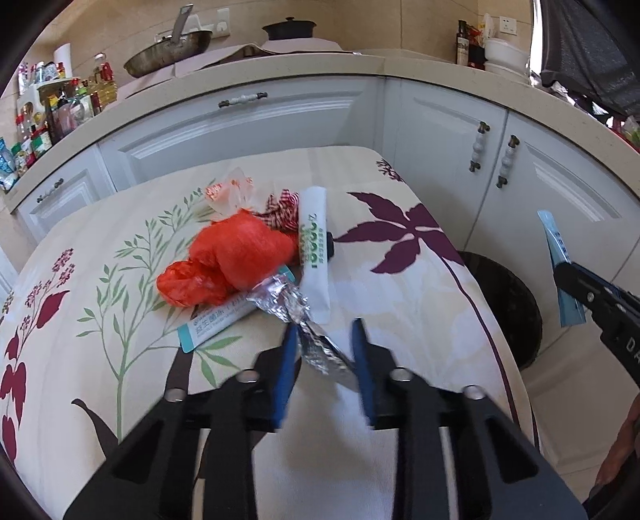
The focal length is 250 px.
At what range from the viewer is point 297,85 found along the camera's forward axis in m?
0.50

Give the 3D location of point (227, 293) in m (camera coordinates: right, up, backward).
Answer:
(-0.059, -0.016, -0.144)

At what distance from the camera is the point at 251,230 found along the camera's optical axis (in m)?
0.13

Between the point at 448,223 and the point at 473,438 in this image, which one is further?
the point at 448,223

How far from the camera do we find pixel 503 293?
16.41 inches

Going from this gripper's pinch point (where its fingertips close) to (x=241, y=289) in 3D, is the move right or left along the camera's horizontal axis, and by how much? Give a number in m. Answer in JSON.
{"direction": "left", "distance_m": 0.045}

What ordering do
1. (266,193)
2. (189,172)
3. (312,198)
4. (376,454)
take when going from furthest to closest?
(189,172) → (266,193) → (312,198) → (376,454)

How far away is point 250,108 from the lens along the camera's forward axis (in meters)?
0.50

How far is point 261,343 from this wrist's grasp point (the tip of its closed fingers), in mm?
40

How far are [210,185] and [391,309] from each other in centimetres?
28.2

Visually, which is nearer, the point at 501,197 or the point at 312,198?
the point at 312,198

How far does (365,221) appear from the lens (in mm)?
220

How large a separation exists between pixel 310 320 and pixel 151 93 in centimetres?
60.9

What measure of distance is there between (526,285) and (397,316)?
16.87 inches

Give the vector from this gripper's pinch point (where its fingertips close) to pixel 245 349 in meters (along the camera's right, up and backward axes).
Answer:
(-0.047, -0.014, -0.008)

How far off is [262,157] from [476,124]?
45.0cm

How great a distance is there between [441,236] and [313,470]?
0.674 feet

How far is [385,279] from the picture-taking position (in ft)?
0.56

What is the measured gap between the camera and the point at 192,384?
0.396ft

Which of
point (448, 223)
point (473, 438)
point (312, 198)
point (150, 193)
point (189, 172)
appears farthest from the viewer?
point (448, 223)

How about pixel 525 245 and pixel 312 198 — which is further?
pixel 525 245

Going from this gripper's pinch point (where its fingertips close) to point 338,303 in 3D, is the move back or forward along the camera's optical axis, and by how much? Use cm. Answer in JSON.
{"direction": "forward", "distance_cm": 3.0}

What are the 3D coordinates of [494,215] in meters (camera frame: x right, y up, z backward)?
(0.386, 0.120, -0.448)

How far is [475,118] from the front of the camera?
381 millimetres

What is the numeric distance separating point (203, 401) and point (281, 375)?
3.0cm

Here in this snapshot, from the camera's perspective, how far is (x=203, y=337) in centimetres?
14.1

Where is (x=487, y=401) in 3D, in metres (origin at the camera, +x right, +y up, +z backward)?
(0.052, -0.042, -0.057)
